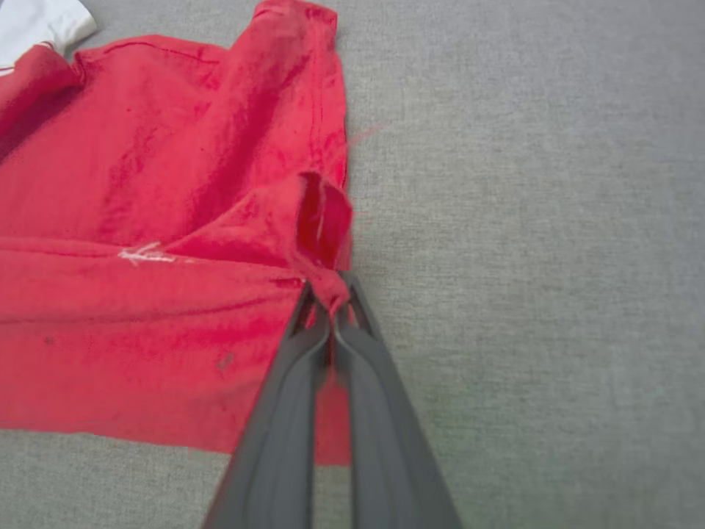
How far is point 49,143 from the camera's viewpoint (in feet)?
0.646

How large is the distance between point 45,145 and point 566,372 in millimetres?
292

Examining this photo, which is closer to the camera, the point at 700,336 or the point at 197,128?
the point at 700,336

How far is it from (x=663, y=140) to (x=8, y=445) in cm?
33.9

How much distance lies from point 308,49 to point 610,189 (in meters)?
0.170

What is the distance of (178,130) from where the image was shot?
0.191 meters

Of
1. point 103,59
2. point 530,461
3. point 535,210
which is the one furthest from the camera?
point 103,59

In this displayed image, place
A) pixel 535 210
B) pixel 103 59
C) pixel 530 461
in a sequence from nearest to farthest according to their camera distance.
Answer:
pixel 530 461 → pixel 535 210 → pixel 103 59

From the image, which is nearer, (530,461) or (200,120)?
(530,461)

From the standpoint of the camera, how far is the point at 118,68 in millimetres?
203

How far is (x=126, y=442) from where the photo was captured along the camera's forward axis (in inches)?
5.72

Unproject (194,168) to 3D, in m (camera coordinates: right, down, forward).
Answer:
(-0.079, -0.048, 0.175)

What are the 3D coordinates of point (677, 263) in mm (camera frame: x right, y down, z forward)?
(137, 0, 157)

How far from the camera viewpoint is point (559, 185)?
17.1cm

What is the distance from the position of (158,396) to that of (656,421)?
19.7 cm

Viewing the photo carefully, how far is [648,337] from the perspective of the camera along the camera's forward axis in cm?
14.7

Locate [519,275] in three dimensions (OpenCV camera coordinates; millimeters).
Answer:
(70, 4, 157)

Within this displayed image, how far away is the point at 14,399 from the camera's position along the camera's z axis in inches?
5.99

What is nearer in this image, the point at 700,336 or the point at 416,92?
the point at 700,336

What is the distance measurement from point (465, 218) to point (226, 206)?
115 millimetres

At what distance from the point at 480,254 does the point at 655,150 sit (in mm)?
104

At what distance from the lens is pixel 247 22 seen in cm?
23.7

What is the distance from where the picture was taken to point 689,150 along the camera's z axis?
0.581 feet
